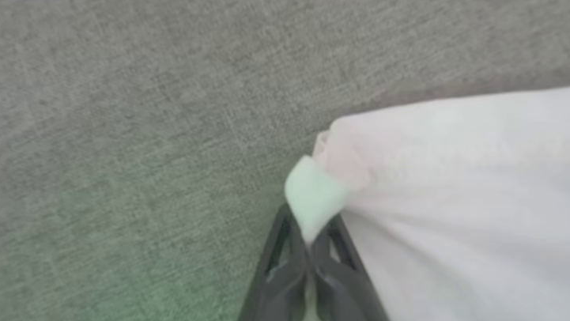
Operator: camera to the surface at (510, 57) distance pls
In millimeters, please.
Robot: 112
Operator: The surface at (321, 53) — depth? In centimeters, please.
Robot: 11.4
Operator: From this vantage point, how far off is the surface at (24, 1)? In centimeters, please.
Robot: 11.8
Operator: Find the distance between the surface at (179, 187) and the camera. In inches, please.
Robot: 4.4
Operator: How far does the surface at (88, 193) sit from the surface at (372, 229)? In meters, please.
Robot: 0.081
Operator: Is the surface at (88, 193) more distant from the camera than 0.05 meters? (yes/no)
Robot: Yes
